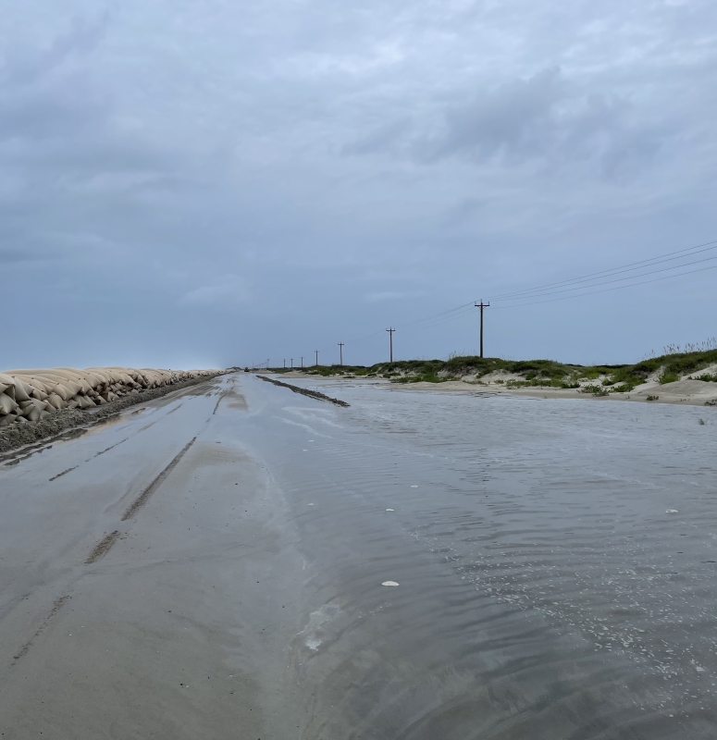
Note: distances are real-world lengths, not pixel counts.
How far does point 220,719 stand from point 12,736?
2.47 ft

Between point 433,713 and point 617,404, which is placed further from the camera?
point 617,404

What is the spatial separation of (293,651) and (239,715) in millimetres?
509

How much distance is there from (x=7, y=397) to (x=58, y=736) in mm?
12296

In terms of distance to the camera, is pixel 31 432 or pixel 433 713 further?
pixel 31 432

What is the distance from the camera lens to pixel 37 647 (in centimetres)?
267

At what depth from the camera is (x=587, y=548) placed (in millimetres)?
3961

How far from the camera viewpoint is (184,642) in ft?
8.95

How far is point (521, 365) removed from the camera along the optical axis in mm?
37188

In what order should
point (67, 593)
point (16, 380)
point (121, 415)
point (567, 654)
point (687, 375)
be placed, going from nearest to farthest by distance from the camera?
point (567, 654), point (67, 593), point (16, 380), point (121, 415), point (687, 375)

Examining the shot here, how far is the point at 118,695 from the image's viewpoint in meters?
2.28

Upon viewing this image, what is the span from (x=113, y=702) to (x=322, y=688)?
2.78ft

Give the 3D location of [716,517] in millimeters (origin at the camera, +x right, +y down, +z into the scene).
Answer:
(3016, 1243, 4641)

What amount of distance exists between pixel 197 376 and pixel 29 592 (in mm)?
71447

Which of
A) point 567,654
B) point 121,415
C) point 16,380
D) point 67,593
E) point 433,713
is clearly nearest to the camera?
point 433,713

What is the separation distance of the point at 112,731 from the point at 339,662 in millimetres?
959

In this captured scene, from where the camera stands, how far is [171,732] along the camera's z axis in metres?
2.06

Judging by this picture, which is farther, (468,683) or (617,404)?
(617,404)

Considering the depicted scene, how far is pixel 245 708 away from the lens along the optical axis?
221cm

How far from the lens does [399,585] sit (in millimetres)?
3406

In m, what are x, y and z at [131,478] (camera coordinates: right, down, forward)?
(-2.77, 1.33, 6.72)

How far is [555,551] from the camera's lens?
3916 mm

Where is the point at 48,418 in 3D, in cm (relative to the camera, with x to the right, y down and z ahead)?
(-757, 119, 1346)
